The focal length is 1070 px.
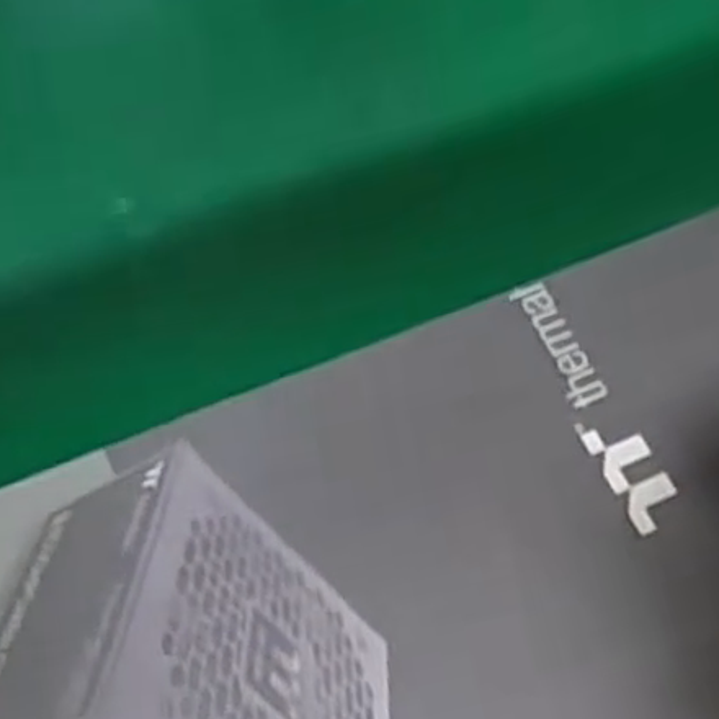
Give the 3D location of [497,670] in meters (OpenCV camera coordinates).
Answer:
(0.037, 0.085, 0.292)

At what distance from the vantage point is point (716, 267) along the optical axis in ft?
1.174

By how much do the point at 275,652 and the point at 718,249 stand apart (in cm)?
19.7

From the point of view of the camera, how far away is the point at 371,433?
317 mm

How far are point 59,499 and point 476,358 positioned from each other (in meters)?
0.131

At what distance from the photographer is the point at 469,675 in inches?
11.51

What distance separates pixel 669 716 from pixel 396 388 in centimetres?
11.7

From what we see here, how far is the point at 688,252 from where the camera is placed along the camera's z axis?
1.180ft

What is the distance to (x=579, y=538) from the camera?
310 millimetres

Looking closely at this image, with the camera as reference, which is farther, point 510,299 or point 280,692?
point 510,299

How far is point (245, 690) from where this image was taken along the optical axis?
0.282 metres

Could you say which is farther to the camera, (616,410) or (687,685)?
(616,410)

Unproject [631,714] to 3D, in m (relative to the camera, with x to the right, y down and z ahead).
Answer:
(0.072, 0.095, 0.288)

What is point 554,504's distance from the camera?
1.032 ft

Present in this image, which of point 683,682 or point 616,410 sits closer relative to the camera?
point 683,682

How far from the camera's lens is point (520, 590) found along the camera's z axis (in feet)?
0.986

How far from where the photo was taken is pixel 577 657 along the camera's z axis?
0.962ft

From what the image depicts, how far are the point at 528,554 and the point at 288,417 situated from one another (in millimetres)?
79

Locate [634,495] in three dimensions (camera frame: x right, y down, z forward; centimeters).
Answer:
(8.1, 4.0, 31.9)
